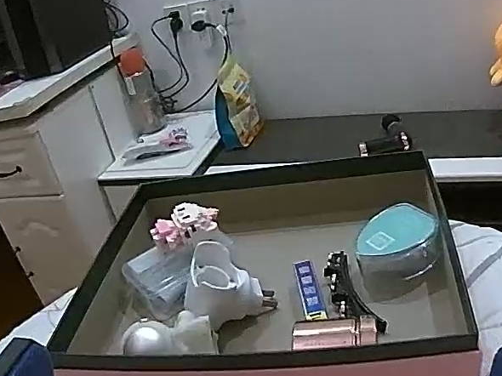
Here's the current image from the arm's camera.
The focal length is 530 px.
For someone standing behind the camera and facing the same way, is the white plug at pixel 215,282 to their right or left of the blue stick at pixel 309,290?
left
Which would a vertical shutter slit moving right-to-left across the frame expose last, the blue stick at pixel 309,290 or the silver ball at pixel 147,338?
the silver ball
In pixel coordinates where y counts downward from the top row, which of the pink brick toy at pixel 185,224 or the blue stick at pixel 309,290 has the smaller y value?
the pink brick toy
